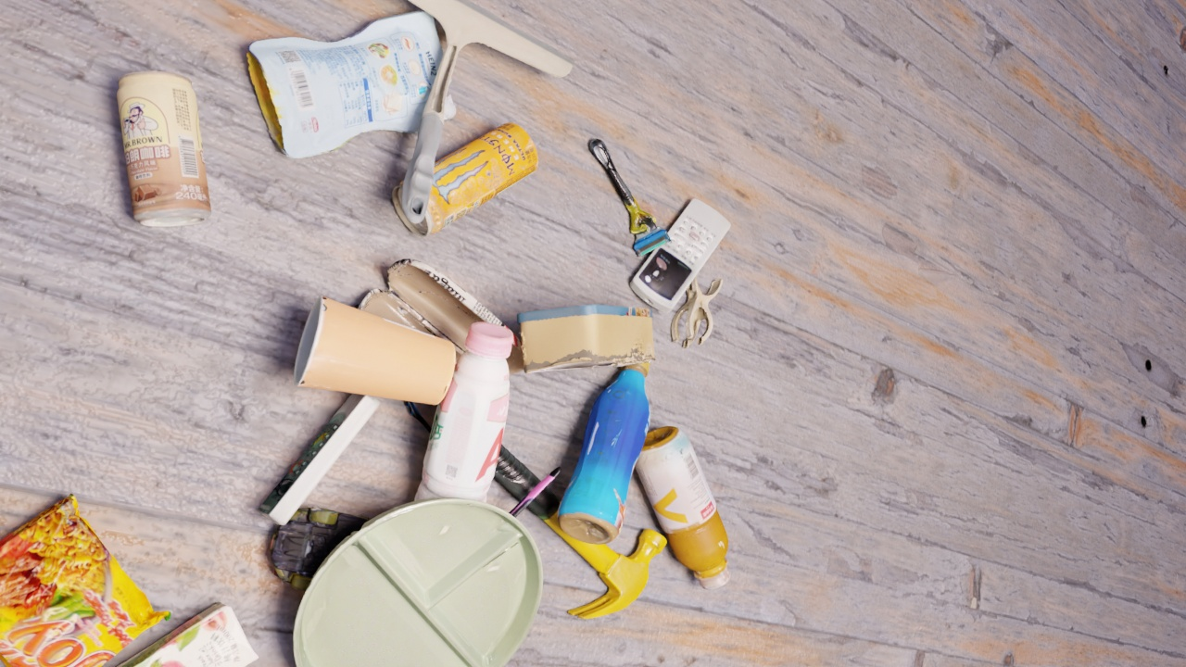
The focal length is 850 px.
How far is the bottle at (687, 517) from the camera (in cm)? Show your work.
Edges: (652, 429), (719, 587)
Actual span ≈ 19.4 cm
Span in the image = √((719 - 652)² + (587 - 429)²) = 172 px
Depth = focal length × actual span / span in the image = 850 × 19.4 / 172 = 95.9 cm
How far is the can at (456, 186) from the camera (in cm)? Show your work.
Edges: (400, 220), (530, 137)
Actual span ≈ 15.2 cm
Span in the image = √((530 - 400)² + (220 - 137)²) = 154 px
Depth = focal length × actual span / span in the image = 850 × 15.2 / 154 = 83.9 cm
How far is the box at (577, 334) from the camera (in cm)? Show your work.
Edges: (519, 339), (653, 332)
Actual span ≈ 13.4 cm
Span in the image = √((653 - 519)² + (339 - 332)²) = 134 px
Depth = focal length × actual span / span in the image = 850 × 13.4 / 134 = 85.0 cm
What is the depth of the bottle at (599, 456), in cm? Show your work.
Edges: (633, 365), (583, 542)
Actual span ≈ 19.3 cm
Span in the image = √((633 - 583)² + (542 - 365)²) = 184 px
Depth = focal length × actual span / span in the image = 850 × 19.3 / 184 = 89.2 cm
